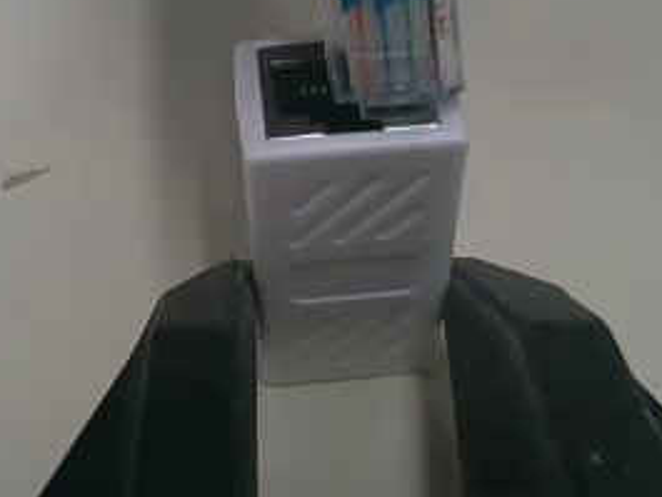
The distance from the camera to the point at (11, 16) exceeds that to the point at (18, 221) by 29 millimeters.
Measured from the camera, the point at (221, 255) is 118 millimeters away.
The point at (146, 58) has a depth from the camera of 144 millimeters.
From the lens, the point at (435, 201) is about 89 millimeters away.
